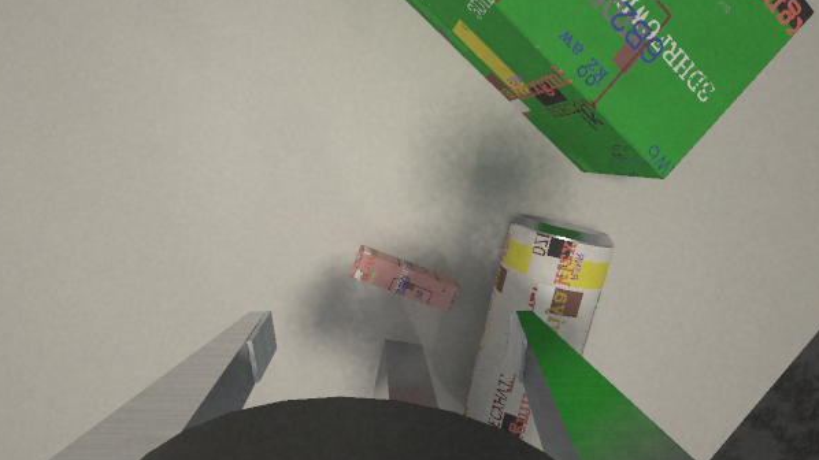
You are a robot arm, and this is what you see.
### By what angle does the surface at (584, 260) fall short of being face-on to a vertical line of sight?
roughly 3 degrees

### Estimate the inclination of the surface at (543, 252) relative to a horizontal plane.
roughly 39 degrees

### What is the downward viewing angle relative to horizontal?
roughly 78 degrees

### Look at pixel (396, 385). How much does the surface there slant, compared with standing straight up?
roughly 0 degrees

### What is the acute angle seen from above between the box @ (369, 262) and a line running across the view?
roughly 22 degrees

